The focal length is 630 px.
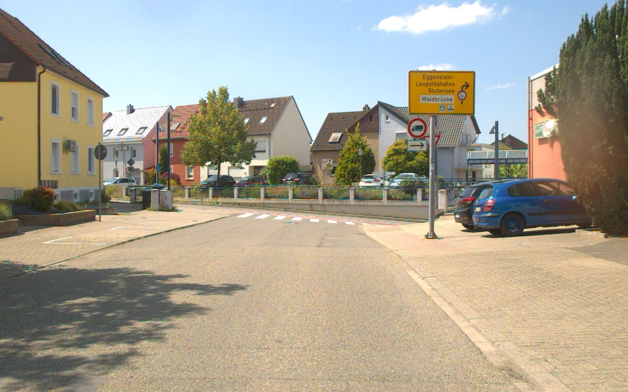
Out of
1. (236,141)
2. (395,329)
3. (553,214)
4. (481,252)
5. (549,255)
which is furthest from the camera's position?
(236,141)

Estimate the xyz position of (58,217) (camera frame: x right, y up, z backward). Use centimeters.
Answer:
(-889, -70, -2195)

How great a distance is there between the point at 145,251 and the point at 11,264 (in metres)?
3.06

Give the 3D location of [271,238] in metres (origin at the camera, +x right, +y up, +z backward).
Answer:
(-1.35, -1.27, -19.75)

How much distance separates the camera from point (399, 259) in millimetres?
12837

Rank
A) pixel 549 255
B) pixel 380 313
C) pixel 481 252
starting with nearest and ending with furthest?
1. pixel 380 313
2. pixel 549 255
3. pixel 481 252

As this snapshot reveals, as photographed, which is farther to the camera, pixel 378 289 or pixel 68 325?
pixel 378 289

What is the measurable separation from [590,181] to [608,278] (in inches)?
233

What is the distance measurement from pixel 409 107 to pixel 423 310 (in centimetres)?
1170

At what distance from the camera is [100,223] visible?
23764mm

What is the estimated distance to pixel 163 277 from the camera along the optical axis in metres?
10.2

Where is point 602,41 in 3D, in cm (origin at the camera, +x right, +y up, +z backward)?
(661, 339, -1433)

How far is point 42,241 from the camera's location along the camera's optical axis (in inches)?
666

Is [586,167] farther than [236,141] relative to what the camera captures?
No

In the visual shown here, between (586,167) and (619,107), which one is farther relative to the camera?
(586,167)

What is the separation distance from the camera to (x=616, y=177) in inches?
562

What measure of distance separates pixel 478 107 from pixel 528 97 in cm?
887

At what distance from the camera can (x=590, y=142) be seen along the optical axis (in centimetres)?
1495

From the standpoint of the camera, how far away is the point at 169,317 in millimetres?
7015

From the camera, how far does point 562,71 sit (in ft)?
48.6

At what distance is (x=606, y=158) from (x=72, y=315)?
39.1ft

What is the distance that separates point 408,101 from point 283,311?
11.9 meters

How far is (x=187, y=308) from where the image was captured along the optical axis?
746cm
